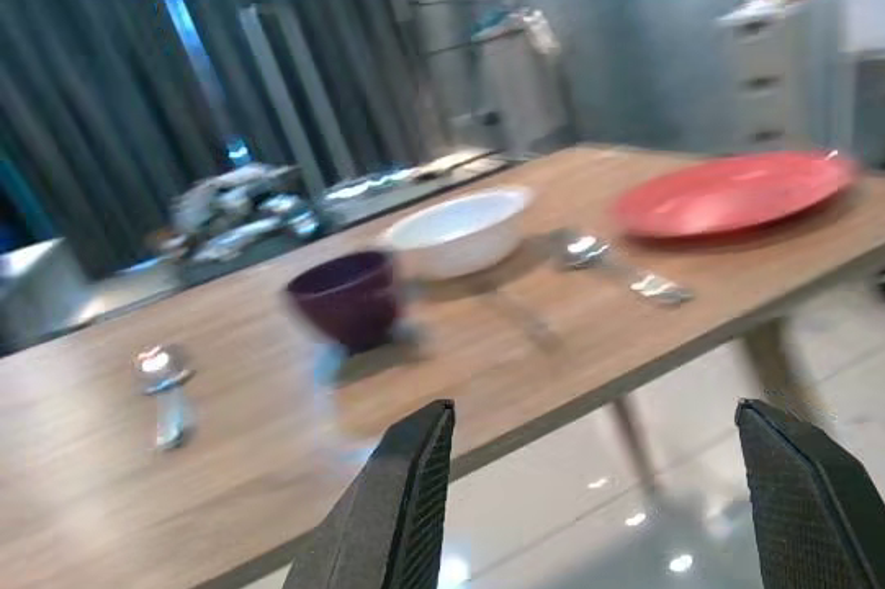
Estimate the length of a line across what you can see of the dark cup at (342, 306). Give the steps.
Real span ≈ 7.3 cm
Edges: (307, 320), (397, 287)
Span in the image = √((397 − 307)² + (320 − 287)²) = 96 px
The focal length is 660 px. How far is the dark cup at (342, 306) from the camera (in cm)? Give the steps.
Depth = focal length × real span / span in the image = 660 × 7.3 / 96 = 50.2 cm
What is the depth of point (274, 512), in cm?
36.0
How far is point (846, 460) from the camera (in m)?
0.084
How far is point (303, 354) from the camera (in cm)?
55.1
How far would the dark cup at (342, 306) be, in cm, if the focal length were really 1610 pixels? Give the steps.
Depth = focal length × real span / span in the image = 1610 × 7.3 / 96 = 122.4 cm
